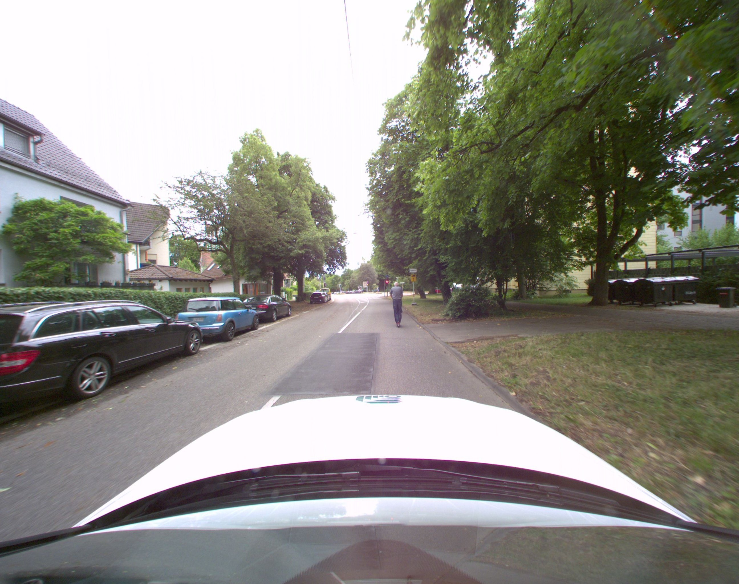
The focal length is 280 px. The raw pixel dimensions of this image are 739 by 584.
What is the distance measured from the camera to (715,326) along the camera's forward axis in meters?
7.78

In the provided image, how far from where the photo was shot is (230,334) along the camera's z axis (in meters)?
8.89

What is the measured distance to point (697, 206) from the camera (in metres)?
7.19

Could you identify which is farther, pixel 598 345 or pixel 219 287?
pixel 219 287

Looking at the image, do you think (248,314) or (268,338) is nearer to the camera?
(268,338)

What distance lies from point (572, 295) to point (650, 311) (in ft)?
45.6

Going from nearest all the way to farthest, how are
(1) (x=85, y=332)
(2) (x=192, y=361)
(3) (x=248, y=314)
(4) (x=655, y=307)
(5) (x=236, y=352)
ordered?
(1) (x=85, y=332) < (2) (x=192, y=361) < (5) (x=236, y=352) < (3) (x=248, y=314) < (4) (x=655, y=307)

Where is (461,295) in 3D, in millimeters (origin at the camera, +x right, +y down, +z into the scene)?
(3833, 222, 12208)

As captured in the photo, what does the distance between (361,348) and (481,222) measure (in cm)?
513

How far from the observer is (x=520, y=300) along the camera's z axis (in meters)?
21.3

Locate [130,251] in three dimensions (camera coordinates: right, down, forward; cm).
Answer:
(-1237, -194, 1399)

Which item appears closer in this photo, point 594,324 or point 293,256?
point 594,324

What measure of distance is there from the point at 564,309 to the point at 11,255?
82.7 feet

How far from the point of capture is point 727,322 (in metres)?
8.43

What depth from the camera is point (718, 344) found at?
18.3ft

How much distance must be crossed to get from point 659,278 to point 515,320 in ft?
31.3

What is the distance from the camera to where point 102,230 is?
42.1 ft

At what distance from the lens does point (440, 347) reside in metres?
7.30

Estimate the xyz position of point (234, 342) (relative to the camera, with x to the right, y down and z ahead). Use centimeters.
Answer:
(-438, 162, 866)

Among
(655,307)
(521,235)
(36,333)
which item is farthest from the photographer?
(655,307)

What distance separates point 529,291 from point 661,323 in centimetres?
1464

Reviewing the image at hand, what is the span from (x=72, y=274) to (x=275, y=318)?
28.2ft

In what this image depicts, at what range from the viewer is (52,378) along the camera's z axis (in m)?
3.65
